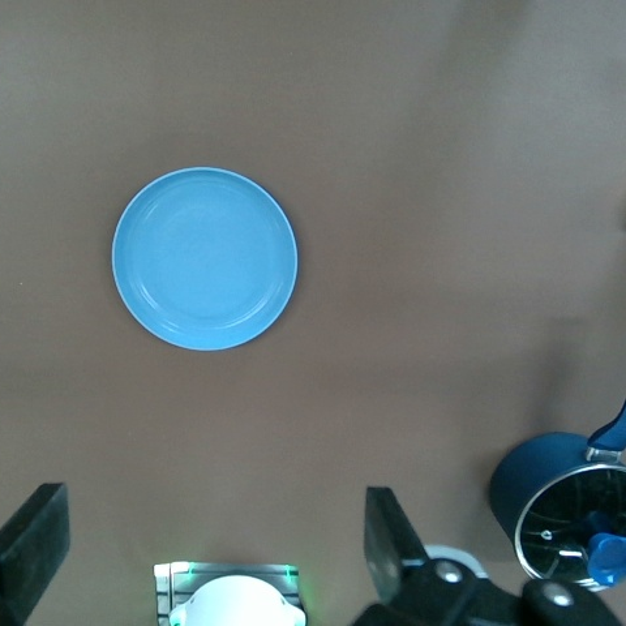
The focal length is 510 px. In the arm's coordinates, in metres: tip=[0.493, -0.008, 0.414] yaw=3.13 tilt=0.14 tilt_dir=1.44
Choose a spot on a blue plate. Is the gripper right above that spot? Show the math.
Blue plate: pixel (205, 257)
Where the gripper would land: (247, 272)
Error right in the image: about -0.047 m
Error up in the image: about 0.018 m
Image right, in the arm's axes = (cos(yaw), sin(yaw)) = (cos(3.13), sin(3.13)) = (-1.000, 0.012)
Image up, in the arm's axes = (-sin(yaw), cos(yaw)) = (-0.012, -1.000)
Move = error right * image right + error up * image up = -0.047 * (-1.000, 0.012) + 0.018 * (-0.012, -1.000) = (0.047, -0.019) m
New position = tip + move = (0.493, -0.008) + (0.047, -0.019) = (0.540, -0.027) m
Distance to move = sqrt(0.047^2 + (-0.019)^2) = 0.051 m
Lined up (within 0.02 m)? 0.051 >= 0.02, so no
